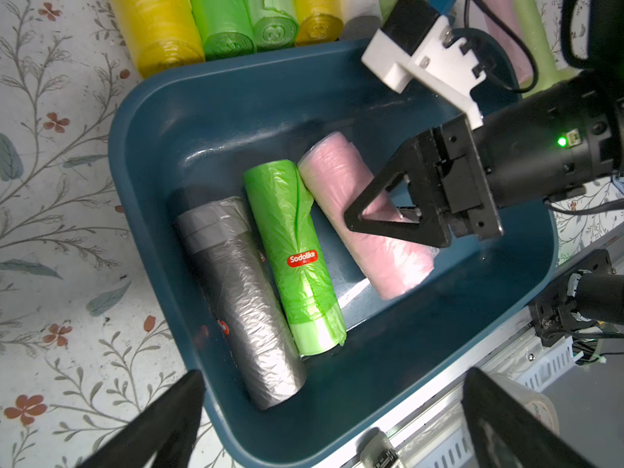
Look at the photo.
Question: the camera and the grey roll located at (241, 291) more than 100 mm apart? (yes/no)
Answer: yes

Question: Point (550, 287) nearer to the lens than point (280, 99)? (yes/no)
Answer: no

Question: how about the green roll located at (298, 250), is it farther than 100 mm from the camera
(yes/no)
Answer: yes

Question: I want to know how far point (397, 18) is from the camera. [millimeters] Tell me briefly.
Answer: It's about 160 mm away.

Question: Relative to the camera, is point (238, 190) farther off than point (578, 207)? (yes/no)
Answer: no

